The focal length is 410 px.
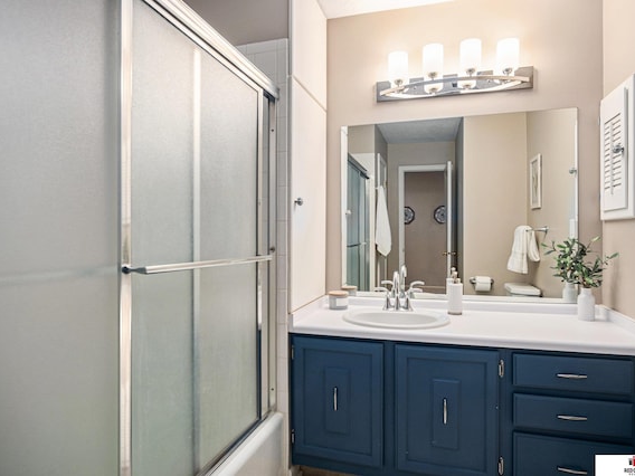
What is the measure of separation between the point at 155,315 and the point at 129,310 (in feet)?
0.45

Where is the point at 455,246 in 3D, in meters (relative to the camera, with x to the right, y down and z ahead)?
(0.81, 0.05, 2.37)

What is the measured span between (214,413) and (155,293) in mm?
591

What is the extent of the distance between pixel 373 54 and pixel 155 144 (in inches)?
68.5

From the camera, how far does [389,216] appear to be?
2481mm

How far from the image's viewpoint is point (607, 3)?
6.66 feet

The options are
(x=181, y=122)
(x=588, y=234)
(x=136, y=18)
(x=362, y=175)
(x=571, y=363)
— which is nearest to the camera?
(x=136, y=18)

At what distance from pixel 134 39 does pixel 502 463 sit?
6.62 feet

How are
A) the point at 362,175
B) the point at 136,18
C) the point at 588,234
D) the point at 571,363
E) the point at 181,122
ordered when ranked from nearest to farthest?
the point at 136,18 → the point at 181,122 → the point at 571,363 → the point at 588,234 → the point at 362,175

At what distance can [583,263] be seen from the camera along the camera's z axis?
208 cm

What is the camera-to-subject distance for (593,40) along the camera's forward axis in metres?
2.12

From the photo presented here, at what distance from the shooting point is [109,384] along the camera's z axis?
1.01m

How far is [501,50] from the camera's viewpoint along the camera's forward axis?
219 cm

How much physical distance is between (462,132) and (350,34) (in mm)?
920

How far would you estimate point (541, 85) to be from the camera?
221 centimetres

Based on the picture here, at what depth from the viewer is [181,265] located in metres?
1.27

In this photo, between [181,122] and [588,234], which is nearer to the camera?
[181,122]

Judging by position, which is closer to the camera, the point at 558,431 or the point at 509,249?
the point at 558,431

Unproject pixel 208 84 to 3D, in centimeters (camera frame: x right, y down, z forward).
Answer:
(-39, -55, 146)

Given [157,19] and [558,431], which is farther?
[558,431]

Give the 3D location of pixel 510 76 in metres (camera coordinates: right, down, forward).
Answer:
(1.04, -0.87, 2.18)

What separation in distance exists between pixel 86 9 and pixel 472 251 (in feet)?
6.85

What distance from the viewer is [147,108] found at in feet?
3.77
